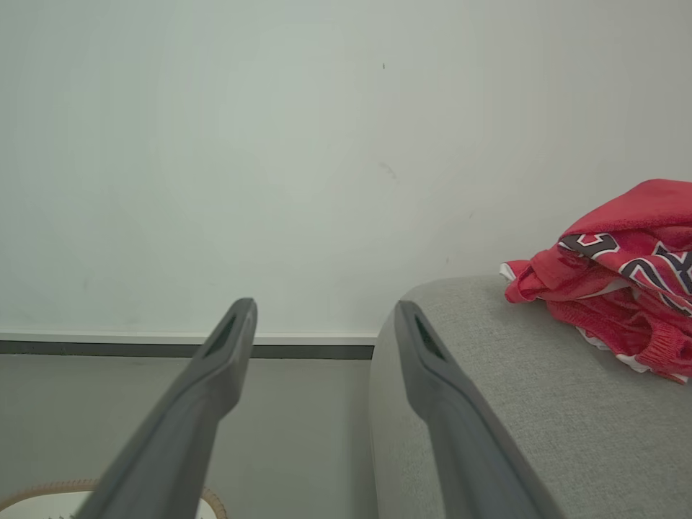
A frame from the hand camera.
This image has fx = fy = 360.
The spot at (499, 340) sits 34.2 cm from the camera.
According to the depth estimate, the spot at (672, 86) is 59.8 cm from the camera.
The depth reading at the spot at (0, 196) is 63.8 cm.
